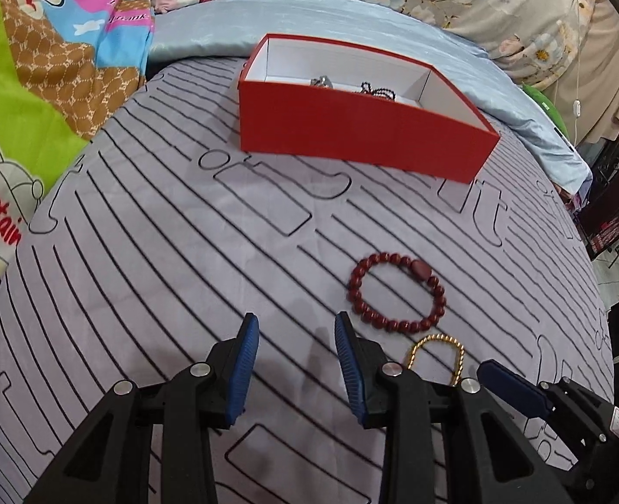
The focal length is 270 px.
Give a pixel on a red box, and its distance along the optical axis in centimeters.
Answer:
(356, 137), 19.4 centimeters

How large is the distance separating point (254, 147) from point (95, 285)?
0.16m

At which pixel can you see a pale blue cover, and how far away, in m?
(208,28), 0.326 m

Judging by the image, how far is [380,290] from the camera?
0.527ft

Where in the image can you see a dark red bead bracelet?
[397, 291]

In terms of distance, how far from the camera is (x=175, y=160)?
0.19 meters

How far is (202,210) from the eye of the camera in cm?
16.8

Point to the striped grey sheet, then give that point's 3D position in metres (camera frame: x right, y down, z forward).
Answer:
(164, 271), at (-0.086, 0.012, 0.142)

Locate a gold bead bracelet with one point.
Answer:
(435, 353)

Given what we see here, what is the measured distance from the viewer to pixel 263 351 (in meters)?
0.13

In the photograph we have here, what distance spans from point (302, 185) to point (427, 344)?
0.14m

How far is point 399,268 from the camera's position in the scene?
0.17 m

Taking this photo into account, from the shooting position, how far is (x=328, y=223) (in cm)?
18.0

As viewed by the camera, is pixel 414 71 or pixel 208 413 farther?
pixel 414 71

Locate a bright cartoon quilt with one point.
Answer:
(35, 76)

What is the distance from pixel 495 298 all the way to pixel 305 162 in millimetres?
188

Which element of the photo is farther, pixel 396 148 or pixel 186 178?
pixel 396 148

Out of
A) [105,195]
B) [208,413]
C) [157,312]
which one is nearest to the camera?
[208,413]

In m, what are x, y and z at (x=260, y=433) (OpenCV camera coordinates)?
(-0.023, 0.090, 0.108)

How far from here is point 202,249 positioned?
154 millimetres

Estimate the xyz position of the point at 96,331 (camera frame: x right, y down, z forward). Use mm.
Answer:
(-124, 47, 114)

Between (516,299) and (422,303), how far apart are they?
0.336 ft

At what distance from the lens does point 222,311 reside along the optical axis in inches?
5.45
